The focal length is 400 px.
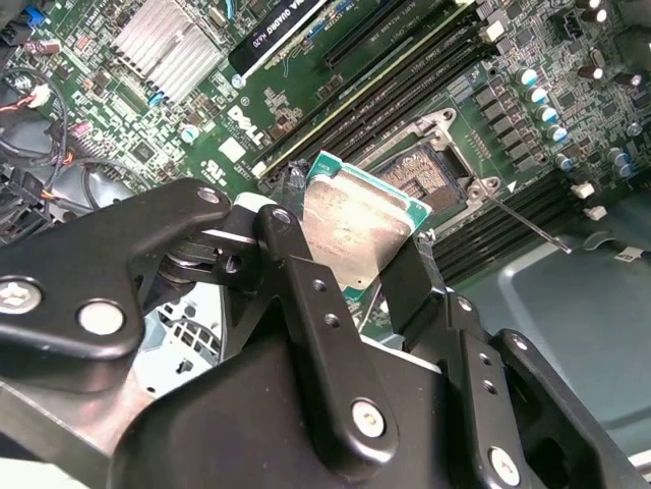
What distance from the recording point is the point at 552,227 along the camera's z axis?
276mm

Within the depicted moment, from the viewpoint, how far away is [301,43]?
221 mm

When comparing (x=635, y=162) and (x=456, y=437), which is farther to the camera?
(x=635, y=162)

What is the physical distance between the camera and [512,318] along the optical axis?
0.26 m

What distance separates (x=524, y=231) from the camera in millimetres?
277

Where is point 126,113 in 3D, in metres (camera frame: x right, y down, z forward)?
(-0.120, -0.078, 0.244)

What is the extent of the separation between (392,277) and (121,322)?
105 millimetres

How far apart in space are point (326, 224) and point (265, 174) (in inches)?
4.24

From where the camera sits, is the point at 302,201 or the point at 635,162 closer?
the point at 302,201

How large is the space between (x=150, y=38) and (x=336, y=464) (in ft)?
0.76

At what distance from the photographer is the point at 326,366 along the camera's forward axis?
6.9 cm

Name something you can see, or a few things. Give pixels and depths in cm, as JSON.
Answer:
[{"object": "chip", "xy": [356, 216], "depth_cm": 14.8}]

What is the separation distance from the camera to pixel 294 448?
0.06m

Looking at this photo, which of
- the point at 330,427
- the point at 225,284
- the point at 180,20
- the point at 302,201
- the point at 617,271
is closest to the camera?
the point at 330,427

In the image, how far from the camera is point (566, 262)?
265mm

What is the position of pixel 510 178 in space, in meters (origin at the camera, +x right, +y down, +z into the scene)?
(0.120, -0.040, 0.258)

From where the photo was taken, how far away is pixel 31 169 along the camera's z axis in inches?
9.82

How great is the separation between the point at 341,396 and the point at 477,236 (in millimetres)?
240
